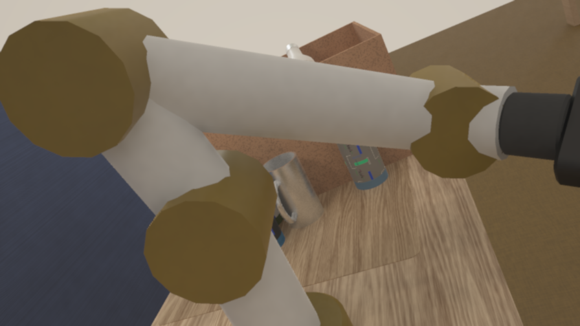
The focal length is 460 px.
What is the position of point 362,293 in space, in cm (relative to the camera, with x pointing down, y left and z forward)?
(15.9, -8.8, 56.0)

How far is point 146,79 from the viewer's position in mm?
371

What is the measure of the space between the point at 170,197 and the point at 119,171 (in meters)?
0.05

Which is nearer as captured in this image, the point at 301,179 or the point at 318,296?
the point at 318,296

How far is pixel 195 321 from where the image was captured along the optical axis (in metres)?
0.67

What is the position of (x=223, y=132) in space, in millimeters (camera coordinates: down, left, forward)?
(-28, 63, 438)

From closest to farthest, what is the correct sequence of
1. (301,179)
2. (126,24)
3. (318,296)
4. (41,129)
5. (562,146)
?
(41,129) < (126,24) < (562,146) < (318,296) < (301,179)

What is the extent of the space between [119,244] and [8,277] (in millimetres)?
321

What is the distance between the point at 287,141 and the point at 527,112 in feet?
1.41

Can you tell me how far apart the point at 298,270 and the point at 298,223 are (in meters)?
0.12

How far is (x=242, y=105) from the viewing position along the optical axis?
1.356 ft

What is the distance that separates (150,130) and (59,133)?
0.07 m

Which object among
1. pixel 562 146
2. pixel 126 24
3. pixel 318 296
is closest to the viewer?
pixel 126 24

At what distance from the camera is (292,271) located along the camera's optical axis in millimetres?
472

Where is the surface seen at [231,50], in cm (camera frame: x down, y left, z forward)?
(-10.5, 5.4, 42.9)

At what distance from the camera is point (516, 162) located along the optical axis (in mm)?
2129

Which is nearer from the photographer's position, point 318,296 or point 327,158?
point 318,296

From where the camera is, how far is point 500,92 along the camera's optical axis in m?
0.49

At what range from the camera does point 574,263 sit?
4.849 ft

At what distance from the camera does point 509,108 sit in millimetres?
476

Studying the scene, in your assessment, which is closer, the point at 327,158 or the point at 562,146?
the point at 562,146

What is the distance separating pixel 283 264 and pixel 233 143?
394 mm

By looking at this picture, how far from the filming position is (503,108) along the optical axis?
18.92 inches
